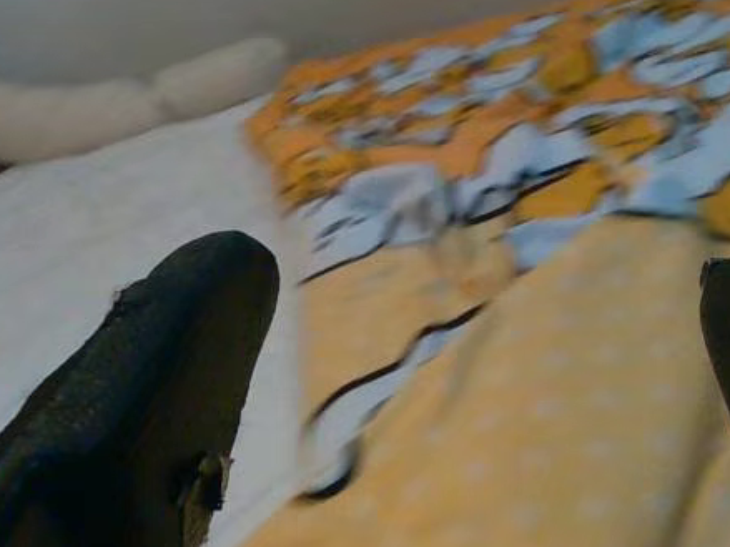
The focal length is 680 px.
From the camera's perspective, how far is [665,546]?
0.811 feet

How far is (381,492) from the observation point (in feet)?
0.99

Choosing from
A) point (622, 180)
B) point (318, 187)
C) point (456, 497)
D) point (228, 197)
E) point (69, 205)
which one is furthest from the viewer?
point (69, 205)

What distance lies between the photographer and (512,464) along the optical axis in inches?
11.10

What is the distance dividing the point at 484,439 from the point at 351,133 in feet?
1.51

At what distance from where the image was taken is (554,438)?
0.933 ft

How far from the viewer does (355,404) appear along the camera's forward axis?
0.37 m

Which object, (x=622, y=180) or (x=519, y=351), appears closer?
(x=519, y=351)

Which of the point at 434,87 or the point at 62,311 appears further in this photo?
the point at 434,87

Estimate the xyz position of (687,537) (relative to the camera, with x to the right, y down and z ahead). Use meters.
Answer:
(0.121, 0.099, 0.251)

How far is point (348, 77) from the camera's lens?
1125 millimetres

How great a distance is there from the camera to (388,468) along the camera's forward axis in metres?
0.31

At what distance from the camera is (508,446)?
0.29 m

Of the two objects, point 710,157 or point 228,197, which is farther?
point 228,197

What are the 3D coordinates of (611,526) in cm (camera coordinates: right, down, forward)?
(9.1, 9.3, 25.0)

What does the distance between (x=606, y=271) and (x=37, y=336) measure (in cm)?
54.6

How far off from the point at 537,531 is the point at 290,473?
157 millimetres

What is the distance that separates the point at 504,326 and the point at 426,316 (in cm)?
6.1

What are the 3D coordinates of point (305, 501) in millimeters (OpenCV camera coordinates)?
(-27, 104, 325)

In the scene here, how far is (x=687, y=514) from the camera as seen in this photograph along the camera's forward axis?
10.08 inches

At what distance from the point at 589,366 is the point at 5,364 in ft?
1.78

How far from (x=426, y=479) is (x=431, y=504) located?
0.042 ft

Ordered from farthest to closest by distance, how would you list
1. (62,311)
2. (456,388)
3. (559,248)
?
1. (62,311)
2. (559,248)
3. (456,388)
